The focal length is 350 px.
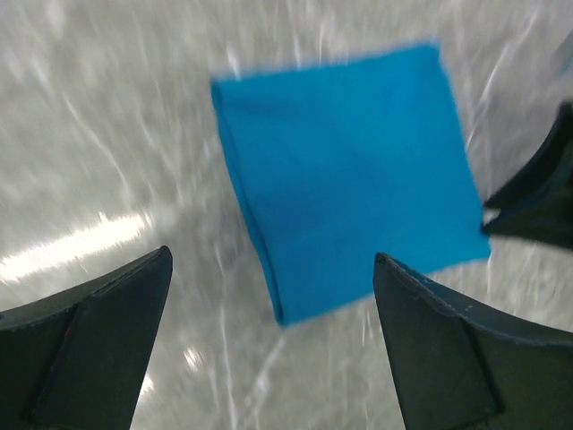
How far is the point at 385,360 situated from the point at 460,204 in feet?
0.544

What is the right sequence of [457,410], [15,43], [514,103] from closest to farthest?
1. [457,410]
2. [15,43]
3. [514,103]

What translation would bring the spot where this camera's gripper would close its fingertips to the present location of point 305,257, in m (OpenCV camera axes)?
(0.023, 0.016, 0.142)

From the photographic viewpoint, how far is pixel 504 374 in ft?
0.197

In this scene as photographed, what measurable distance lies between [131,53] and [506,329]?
0.986 feet

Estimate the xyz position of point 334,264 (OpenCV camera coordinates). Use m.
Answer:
(0.042, 0.040, 0.298)

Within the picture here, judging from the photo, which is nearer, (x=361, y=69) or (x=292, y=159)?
(x=292, y=159)

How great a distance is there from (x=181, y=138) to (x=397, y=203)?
0.639 ft

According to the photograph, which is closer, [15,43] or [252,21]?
[15,43]

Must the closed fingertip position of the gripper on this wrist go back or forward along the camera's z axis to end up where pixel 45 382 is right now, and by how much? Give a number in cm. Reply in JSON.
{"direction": "back", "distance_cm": 7.7}

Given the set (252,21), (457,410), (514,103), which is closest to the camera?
(457,410)

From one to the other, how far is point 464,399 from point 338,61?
311 millimetres

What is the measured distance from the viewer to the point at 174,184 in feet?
0.910

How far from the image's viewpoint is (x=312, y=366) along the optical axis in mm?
309

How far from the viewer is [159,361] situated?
268 mm

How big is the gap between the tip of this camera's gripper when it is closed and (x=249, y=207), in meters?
0.145

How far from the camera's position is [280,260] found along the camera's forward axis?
11.31 inches

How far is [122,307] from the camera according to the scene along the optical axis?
105 mm

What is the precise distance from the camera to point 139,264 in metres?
0.123

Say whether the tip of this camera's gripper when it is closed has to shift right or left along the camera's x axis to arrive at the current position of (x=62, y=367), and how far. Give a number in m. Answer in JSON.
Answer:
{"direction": "left", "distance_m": 0.044}

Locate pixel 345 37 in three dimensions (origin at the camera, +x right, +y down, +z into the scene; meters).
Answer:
(0.058, -0.173, 0.335)

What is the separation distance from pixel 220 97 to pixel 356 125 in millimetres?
119

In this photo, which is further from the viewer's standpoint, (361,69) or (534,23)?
(534,23)

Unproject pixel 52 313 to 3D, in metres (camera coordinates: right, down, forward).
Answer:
(-0.053, 0.022, 0.079)

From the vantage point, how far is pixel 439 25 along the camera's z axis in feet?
1.228

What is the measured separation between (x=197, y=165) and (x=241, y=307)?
12.2 cm

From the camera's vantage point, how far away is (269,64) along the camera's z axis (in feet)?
1.009
